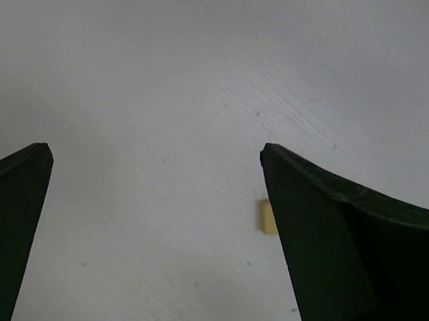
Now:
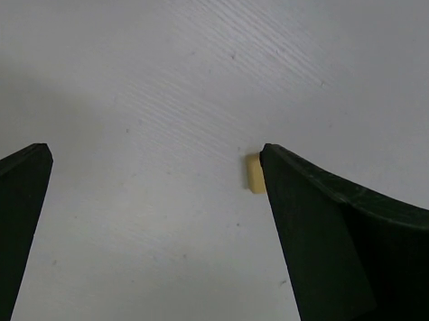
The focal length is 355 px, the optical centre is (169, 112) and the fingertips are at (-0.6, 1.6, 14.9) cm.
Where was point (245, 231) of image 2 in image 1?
[256, 270]
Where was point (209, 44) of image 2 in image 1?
[238, 100]
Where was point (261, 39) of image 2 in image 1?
[282, 102]
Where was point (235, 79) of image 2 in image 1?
[257, 132]
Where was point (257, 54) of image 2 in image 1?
[278, 115]
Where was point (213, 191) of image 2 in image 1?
[229, 227]
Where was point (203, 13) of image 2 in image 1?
[235, 74]
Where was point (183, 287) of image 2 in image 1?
[193, 315]
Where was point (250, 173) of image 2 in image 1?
[263, 216]
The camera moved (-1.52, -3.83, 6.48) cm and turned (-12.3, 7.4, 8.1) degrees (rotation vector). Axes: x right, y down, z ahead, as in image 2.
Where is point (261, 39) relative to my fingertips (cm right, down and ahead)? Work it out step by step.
In image 1: (282, 102)
Lens distortion: small
Corrected for the turn = (282, 102) rotated by (12.3, -7.4, -8.1) degrees = (228, 13)
Parallax in x = 228 − 261 = -33 px
Pixels from centre = 228 − 169 = 59 px
Depth = (focal length × move right − pixels from centre × move ahead) ÷ parallax = (355 × (-1.52) − 59 × 6.48) ÷ (-33) = (-539.6 − 382.32) ÷ (-33) = -921.92 ÷ (-33) = 27.9 cm
Right of the camera = (x − centre x) × depth ÷ focal length = (261 − 169) × 27.9 ÷ 355 = 7.2 cm
Down from the camera = (y − centre y) × depth ÷ focal length = (39 − 112) × 27.9 ÷ 355 = -5.7 cm
Offset = (right, down, depth) − fingertips = (7.2, -5.7, 27.9) − (-0.6, 1.6, 14.9) = (7.8, -7.3, 13.0) cm
Between the fingers? no
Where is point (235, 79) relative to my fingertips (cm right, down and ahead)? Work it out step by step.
In image 1: (257, 132)
Lens distortion: small
Corrected for the turn = (257, 132) rotated by (12.3, -7.4, -8.1) degrees = (207, 47)
Parallax in y = 47 − 79 = -32 px
Pixels from centre = 47 − 112 = -65 px
Depth = (focal length × move down − pixels from centre × move ahead) ÷ parallax = (355 × (-3.83) − (-65) × 6.48) ÷ (-32) = (-1359.65 − (-421.2)) ÷ (-32) = -938.45 ÷ (-32) = 29.3 cm
Right of the camera = (x − centre x) × depth ÷ focal length = (235 − 169) × 29.3 ÷ 355 = 5.4 cm
Down from the camera = (y − centre y) × depth ÷ focal length = (79 − 112) × 29.3 ÷ 355 = -2.7 cm
Offset = (right, down, depth) − fingertips = (5.4, -2.7, 29.3) − (-0.6, 1.6, 14.9) = (6.0, -4.3, 14.4) cm
Between the fingers? no
